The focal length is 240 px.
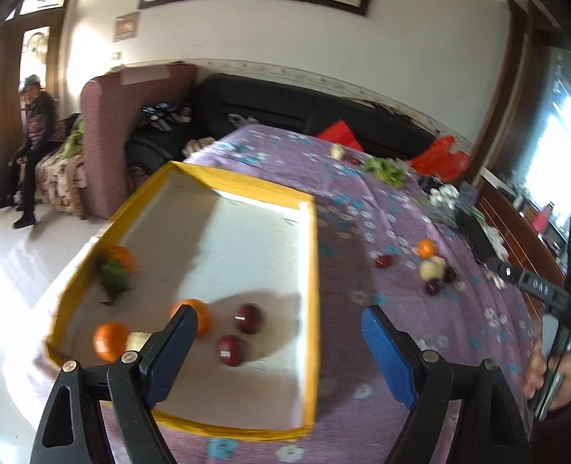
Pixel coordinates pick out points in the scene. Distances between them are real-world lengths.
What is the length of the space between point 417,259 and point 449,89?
1.821 m

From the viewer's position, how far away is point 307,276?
0.864ft

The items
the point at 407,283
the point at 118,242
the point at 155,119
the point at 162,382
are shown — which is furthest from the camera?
the point at 155,119

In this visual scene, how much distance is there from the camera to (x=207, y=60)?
4.648 ft

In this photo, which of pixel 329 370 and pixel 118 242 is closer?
pixel 329 370

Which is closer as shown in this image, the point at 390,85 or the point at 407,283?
the point at 407,283

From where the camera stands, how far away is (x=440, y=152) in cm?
105.6

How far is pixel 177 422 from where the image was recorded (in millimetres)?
104

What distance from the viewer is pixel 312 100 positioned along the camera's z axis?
1377 mm

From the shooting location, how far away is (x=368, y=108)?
1.396 metres

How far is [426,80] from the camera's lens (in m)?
1.285

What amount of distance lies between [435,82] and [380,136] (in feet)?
2.432

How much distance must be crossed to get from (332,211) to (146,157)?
1141 millimetres

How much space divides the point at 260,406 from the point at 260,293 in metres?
0.121

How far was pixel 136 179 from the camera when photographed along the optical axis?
1175mm

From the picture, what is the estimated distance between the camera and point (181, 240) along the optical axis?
0.888 ft

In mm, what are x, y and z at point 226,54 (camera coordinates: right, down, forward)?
(-437, -1367, 1394)

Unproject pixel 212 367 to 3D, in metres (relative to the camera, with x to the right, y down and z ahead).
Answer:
(-0.062, 0.116, 0.173)

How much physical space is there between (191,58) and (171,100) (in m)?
0.511

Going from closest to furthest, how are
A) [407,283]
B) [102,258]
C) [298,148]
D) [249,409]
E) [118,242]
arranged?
[249,409] → [102,258] → [118,242] → [407,283] → [298,148]

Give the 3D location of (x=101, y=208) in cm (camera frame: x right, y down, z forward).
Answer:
(-114.4, -16.5, 114.6)

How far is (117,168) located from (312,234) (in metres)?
1.333

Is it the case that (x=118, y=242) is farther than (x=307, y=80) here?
No
